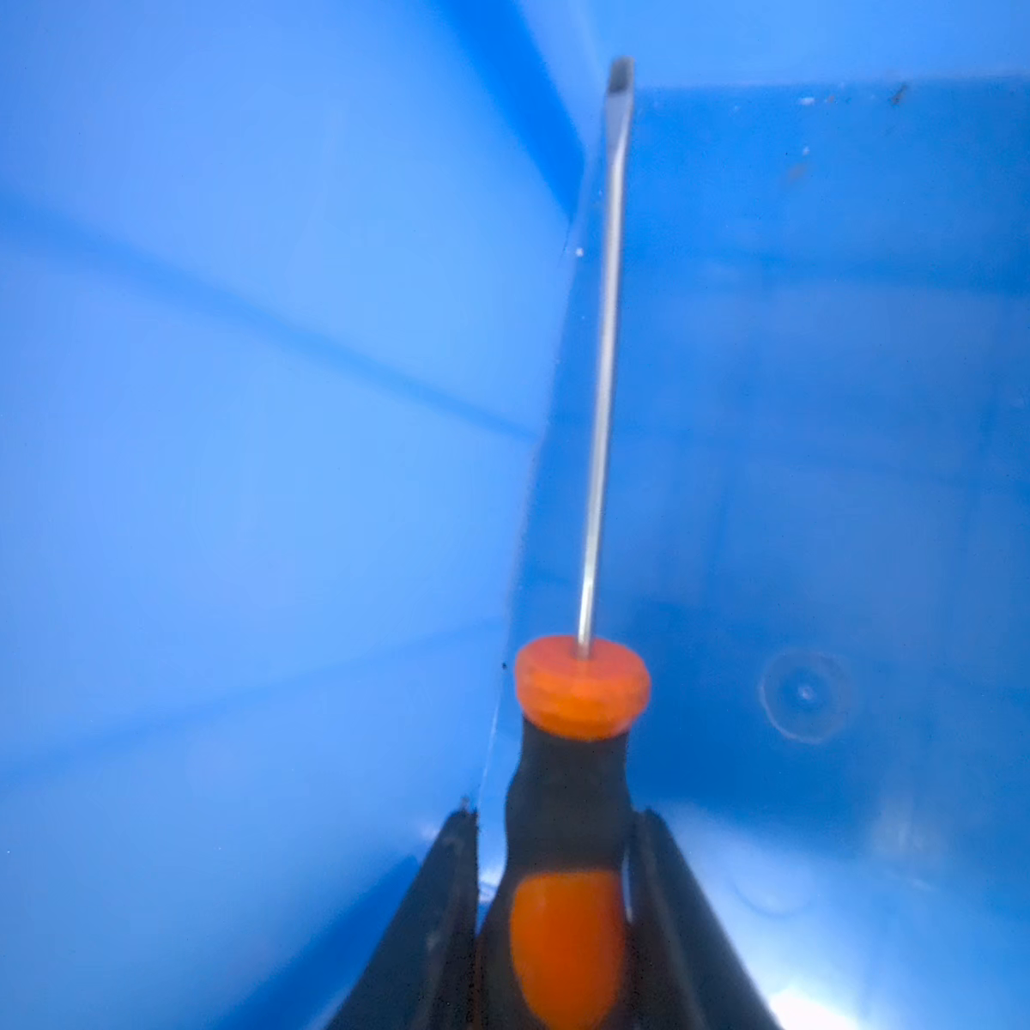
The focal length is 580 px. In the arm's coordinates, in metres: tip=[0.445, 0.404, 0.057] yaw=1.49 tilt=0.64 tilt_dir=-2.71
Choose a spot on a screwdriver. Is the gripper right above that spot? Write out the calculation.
Screwdriver: pixel (554, 928)
Where the gripper would land: (556, 842)
Offset right in the picture ≈ 0.008 m
Offset up in the picture ≈ 0.002 m
Picture right, in the arm's axes = (cos(yaw), sin(yaw)) = (cos(1.49), sin(1.49)) = (0.081, 0.997)
Picture up, in the arm's axes = (-sin(yaw), cos(yaw)) = (-0.997, 0.081)
Move = offset right × picture right + offset up × picture up = 0.008 × (0.081, 0.997) + 0.002 × (-0.997, 0.081) = (-0.001, 0.008) m
Goal = tip + move = (0.445, 0.404) + (-0.001, 0.008) = (0.444, 0.412) m
Distance to move = √((-0.001)² + 0.008²) = 0.008 m
Lined up (within 0.02 m)? 0.008 < 0.02, so yes
